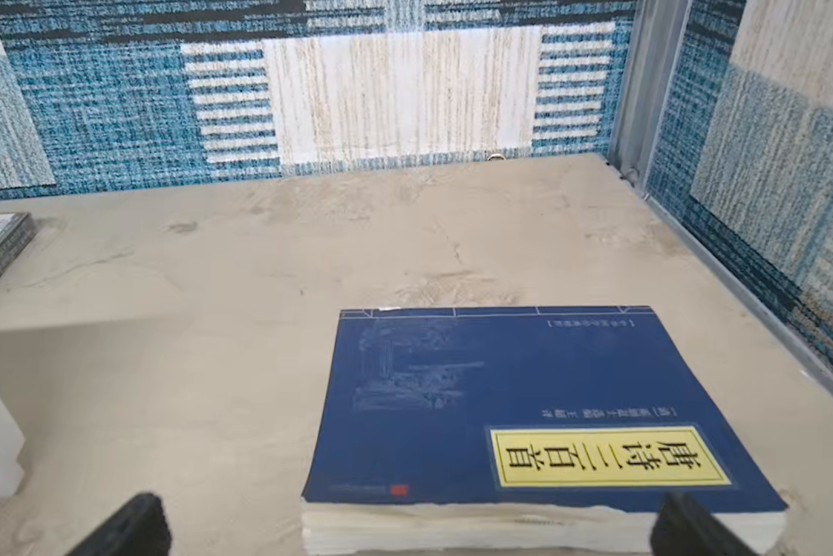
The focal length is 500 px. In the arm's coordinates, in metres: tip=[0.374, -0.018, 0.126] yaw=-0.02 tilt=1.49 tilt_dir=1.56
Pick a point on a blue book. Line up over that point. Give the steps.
Blue book: at (517, 405)
Spot straight below the gripper: below the image
Error right in the image ≈ 0.050 m
Error up in the image ≈ 0.113 m
Image right, in the arm's axes = (cos(yaw), sin(yaw)) = (cos(-0.02), sin(-0.02)) = (1.000, -0.020)
Image up, in the arm's axes = (-sin(yaw), cos(yaw)) = (0.020, 1.000)
Move = error right × image right + error up × image up = 0.050 × (1.000, -0.020) + 0.113 × (0.020, 1.000) = (0.052, 0.112) m
Goal = tip + move = (0.374, -0.018) + (0.052, 0.112) = (0.426, 0.094) m
Distance to move = √(0.052² + 0.112²) = 0.123 m
Lined up before the move (within 0.02 m)? 0.123 ≥ 0.02, so no
